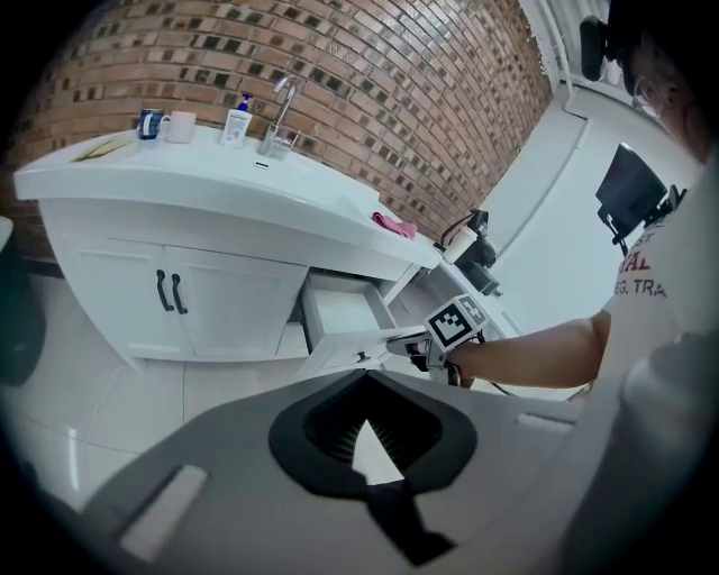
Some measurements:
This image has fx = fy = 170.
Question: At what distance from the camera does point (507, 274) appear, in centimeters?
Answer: Its depth is about 96.5 centimeters.

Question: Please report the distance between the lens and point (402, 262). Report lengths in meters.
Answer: I'd estimate 0.488 meters.

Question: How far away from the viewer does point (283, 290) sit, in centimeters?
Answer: 39.2 centimeters.

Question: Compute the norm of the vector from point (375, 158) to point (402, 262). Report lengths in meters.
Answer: That's roughly 0.555 meters.

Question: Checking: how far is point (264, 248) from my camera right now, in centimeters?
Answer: Roughly 29.9 centimeters from the viewpoint.

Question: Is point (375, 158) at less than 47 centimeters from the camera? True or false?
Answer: false

